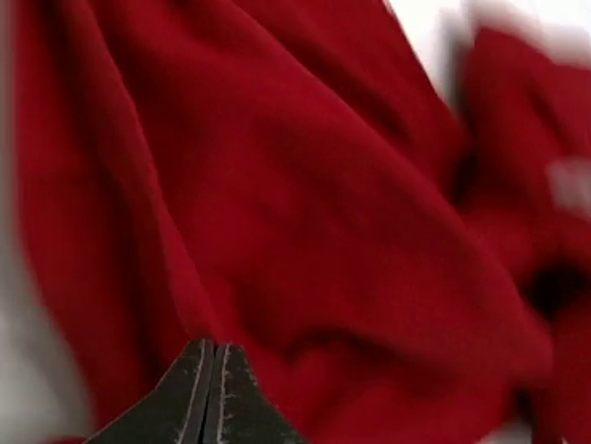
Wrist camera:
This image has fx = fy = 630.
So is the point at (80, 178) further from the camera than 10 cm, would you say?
yes
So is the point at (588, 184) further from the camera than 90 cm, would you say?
no
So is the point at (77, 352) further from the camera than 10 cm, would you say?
yes
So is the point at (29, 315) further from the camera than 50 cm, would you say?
no
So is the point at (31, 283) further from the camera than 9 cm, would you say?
yes
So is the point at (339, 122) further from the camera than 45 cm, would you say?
no
